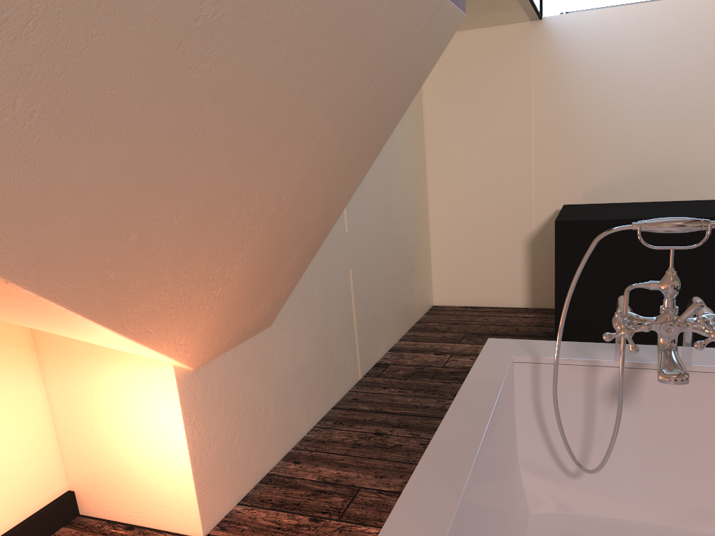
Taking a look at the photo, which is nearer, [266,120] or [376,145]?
[266,120]

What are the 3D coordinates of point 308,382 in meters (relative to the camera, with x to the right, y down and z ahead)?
(-0.21, 0.40, 2.72)

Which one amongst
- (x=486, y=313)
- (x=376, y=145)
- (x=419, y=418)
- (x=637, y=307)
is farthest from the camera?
(x=486, y=313)

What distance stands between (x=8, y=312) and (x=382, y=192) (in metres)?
2.60

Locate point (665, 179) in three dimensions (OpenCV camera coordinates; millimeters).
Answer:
(1953, -716, 3920)

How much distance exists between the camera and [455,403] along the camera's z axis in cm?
131

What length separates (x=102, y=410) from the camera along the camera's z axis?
2008 mm

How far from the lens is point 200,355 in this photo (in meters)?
1.89

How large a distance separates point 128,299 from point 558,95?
355 centimetres

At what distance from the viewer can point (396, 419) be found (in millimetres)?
2786

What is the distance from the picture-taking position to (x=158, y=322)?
4.74 ft

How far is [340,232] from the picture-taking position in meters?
3.00

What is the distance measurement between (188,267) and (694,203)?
10.2 feet

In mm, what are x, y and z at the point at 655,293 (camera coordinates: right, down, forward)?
(1485, 4, 3078)

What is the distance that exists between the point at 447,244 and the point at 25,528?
10.7 ft

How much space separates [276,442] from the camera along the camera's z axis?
8.09 feet

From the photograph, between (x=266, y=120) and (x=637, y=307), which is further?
(x=637, y=307)

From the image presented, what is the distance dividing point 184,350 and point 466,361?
2052mm

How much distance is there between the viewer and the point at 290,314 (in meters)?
2.54

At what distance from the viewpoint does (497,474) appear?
130 centimetres

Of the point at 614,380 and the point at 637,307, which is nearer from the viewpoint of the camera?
the point at 614,380

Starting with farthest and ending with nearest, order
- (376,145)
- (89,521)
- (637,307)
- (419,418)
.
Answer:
(637,307) → (419,418) → (89,521) → (376,145)

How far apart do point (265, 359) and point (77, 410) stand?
67 cm
